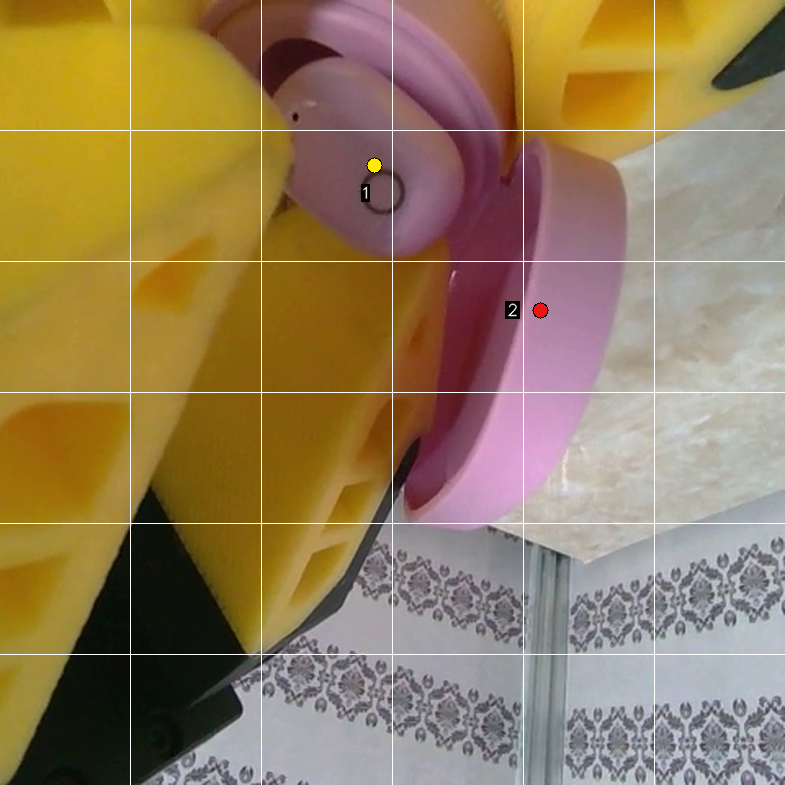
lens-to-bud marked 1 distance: 6.1 cm
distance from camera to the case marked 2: 5.6 cm
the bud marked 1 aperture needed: 1.5 cm
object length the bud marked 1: 2.1 cm
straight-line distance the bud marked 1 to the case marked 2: 2.1 cm
